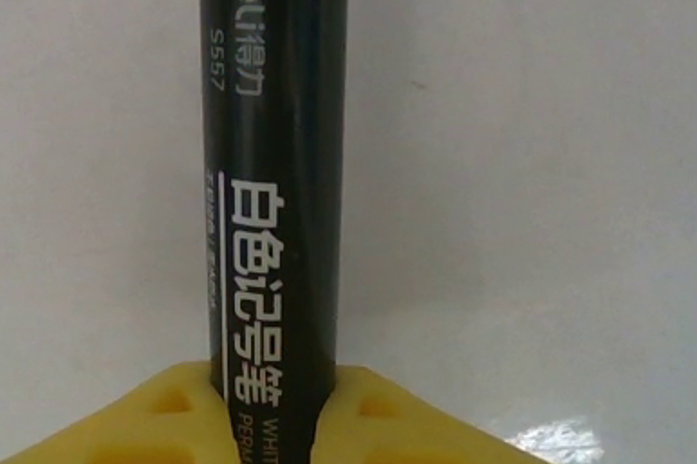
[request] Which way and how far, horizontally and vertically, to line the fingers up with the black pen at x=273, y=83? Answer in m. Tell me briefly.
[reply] 0.001 m left and 0.049 m up, then it's aligned.
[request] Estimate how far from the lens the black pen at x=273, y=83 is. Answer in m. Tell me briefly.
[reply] Looks like 0.064 m.
